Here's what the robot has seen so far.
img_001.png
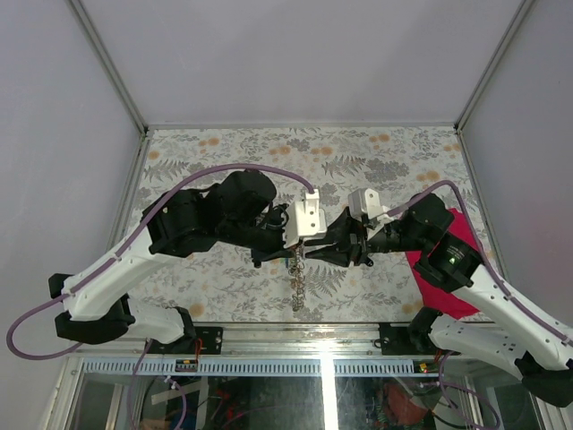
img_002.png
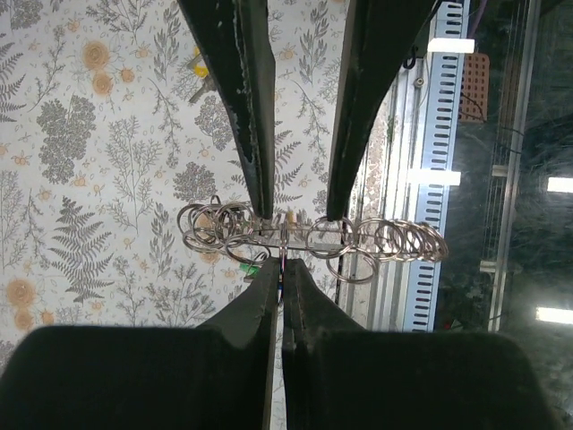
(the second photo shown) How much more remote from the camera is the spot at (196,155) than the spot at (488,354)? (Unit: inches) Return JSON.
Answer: {"estimate_in": 17.7}
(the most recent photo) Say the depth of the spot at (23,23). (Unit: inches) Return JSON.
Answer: {"estimate_in": 19.3}
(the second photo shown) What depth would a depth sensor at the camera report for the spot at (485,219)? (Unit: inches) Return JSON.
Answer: {"estimate_in": 17.9}
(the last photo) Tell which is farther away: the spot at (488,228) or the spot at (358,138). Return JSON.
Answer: {"estimate": "spot at (488,228)"}
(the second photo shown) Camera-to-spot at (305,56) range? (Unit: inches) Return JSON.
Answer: {"estimate_in": 18.2}
